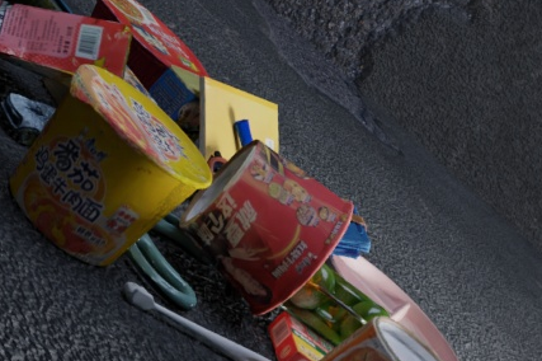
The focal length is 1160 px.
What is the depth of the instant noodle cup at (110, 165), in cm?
92.8
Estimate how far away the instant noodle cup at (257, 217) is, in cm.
106.0
